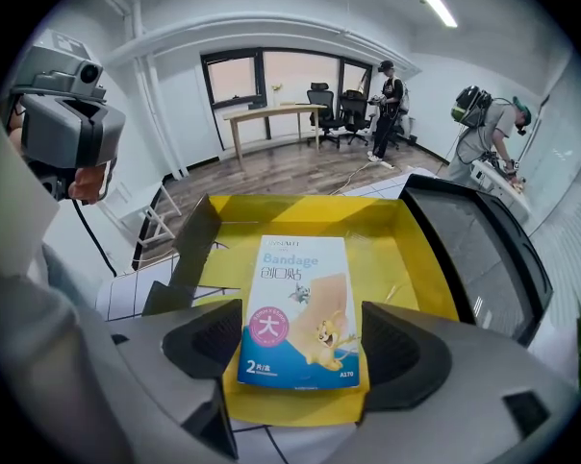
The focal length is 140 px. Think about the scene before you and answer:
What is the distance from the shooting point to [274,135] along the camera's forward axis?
8.606 feet

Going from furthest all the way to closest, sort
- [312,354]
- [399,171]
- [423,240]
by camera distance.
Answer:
[399,171]
[423,240]
[312,354]

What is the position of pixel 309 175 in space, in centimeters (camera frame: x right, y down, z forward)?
(23.9, -73.5, 179.9)

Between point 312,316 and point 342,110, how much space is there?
331.4cm

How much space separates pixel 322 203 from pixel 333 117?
10.057 ft

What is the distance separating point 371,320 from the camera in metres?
0.07

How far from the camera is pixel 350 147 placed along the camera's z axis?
8.142ft

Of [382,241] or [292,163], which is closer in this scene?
[382,241]

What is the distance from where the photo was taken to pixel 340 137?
2.93m

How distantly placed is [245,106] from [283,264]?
310.1cm

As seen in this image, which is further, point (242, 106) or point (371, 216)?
point (242, 106)

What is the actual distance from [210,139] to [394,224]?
2905 millimetres

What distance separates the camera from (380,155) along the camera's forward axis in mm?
2075

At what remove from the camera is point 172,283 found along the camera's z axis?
0.358ft

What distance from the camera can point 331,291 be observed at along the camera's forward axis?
0.378 feet

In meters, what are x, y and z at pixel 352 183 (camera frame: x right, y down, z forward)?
(0.747, -0.586, 1.626)

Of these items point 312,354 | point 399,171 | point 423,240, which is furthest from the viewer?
point 399,171

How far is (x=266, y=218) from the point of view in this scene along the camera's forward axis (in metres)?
0.19

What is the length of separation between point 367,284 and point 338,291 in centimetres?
4.8

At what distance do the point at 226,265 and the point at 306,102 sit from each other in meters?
3.51

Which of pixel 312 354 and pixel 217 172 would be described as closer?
pixel 312 354

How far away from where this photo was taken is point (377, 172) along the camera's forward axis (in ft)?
5.97

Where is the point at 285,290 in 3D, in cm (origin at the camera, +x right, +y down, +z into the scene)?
(-0.5, 5.0, 11.9)
